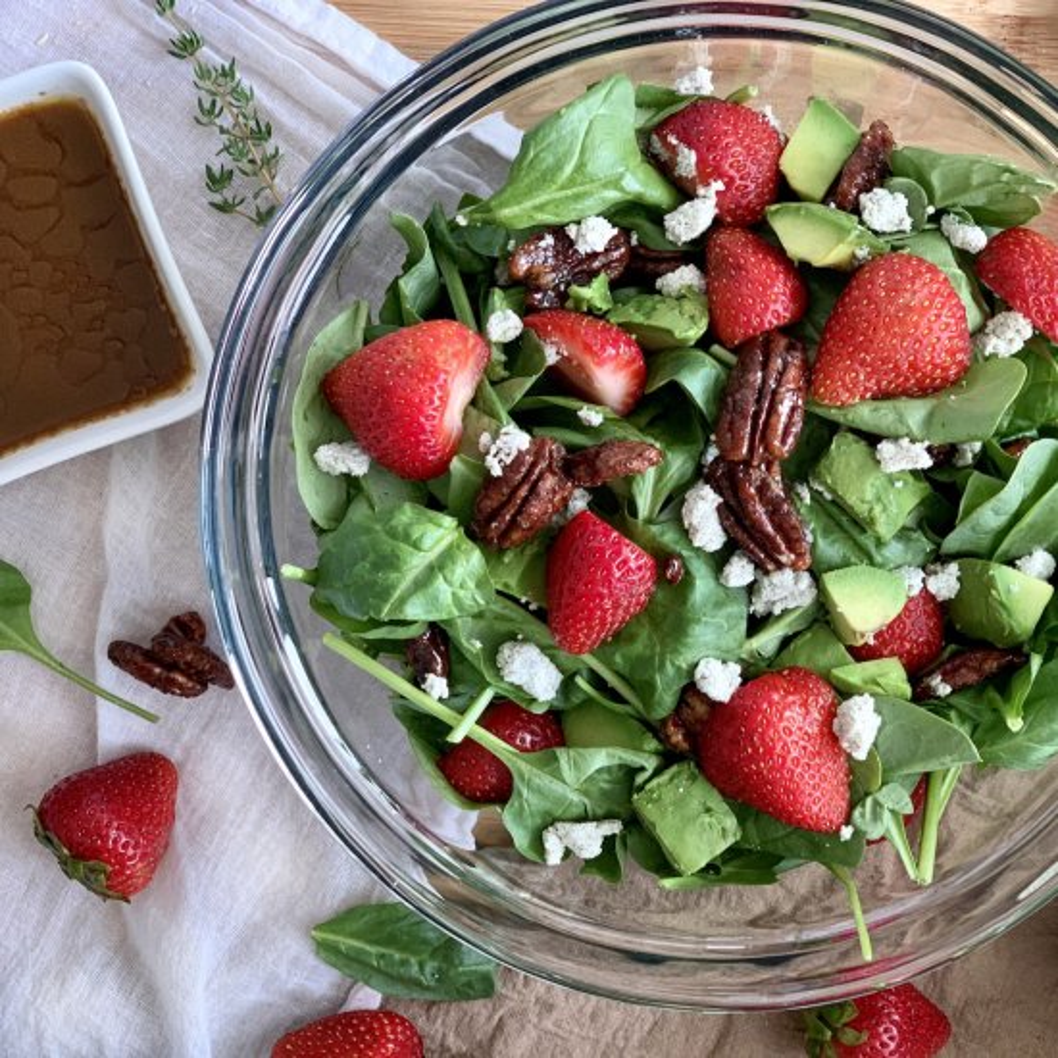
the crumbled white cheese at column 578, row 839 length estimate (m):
0.02
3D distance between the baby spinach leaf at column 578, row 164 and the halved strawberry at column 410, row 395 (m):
0.07
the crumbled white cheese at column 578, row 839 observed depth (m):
0.49
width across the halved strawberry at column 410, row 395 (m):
0.03
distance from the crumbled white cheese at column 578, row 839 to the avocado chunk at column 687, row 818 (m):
0.03
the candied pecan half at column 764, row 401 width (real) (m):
0.02
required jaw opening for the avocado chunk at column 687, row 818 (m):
0.02
